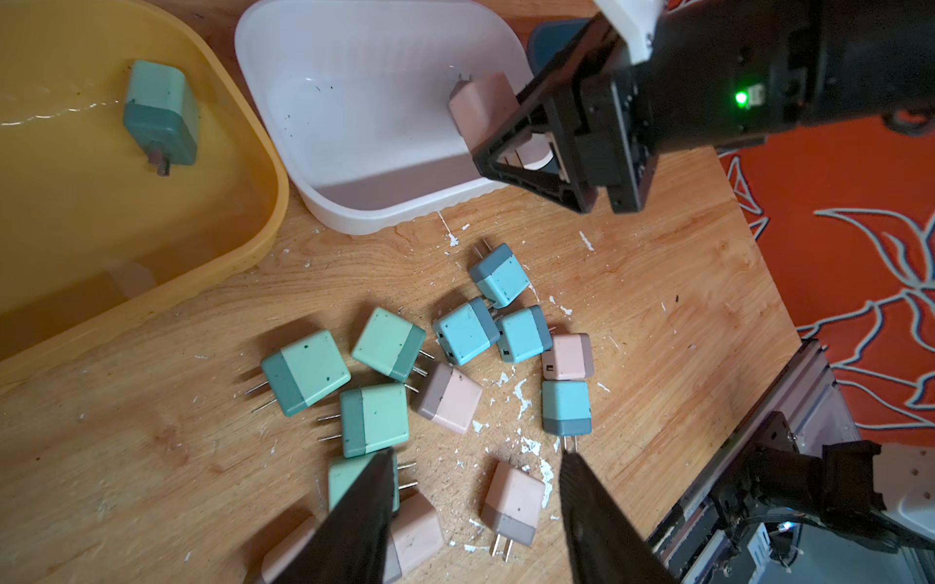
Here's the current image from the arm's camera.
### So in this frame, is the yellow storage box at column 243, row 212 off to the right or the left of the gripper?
Left

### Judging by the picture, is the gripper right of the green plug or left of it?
Right

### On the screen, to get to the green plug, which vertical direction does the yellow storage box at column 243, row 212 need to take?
Up

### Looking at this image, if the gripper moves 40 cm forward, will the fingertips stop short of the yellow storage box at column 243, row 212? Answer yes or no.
No

